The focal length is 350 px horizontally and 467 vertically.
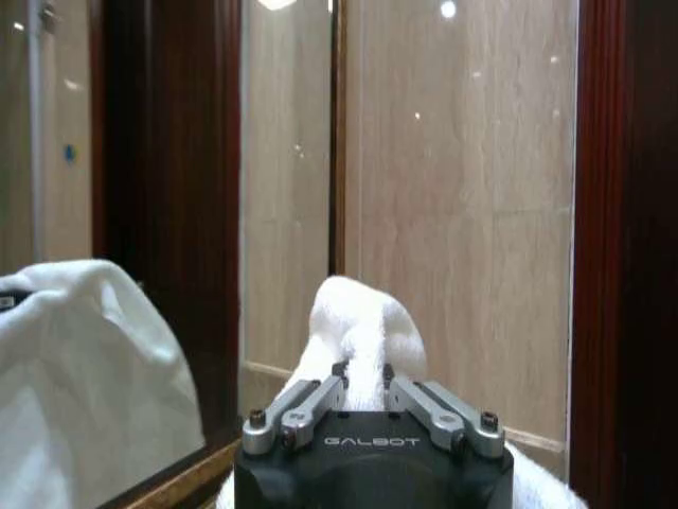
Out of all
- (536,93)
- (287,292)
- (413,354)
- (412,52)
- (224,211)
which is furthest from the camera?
(224,211)

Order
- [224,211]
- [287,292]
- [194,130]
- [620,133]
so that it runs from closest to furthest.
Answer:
[620,133] < [287,292] < [224,211] < [194,130]

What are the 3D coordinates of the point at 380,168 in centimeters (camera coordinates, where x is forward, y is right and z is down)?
(72.4, 7.9, -14.1)

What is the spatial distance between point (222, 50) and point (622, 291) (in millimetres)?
1105

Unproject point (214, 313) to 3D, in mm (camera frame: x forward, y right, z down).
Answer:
(1103, -411, 132)

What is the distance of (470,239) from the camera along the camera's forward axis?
633 millimetres

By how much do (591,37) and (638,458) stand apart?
0.527m

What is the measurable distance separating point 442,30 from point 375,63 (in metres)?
0.142

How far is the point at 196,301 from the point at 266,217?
0.452 metres

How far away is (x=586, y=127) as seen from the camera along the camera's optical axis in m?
0.523

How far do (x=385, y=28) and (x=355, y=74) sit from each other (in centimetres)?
9.2

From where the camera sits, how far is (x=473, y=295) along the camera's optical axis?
63.1 centimetres

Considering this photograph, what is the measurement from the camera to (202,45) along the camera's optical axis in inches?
44.52

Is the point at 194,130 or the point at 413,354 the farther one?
the point at 194,130

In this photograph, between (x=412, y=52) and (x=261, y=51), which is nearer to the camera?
(x=412, y=52)

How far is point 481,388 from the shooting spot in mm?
623

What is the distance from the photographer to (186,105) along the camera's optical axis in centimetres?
117.8

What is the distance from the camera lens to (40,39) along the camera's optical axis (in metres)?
1.484

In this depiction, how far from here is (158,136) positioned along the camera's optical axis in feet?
4.146

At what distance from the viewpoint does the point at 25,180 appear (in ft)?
4.913

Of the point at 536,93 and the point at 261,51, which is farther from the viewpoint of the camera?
the point at 261,51

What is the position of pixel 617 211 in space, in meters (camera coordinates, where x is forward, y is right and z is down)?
(0.507, 0.406, -0.051)

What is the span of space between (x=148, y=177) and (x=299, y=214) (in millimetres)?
794
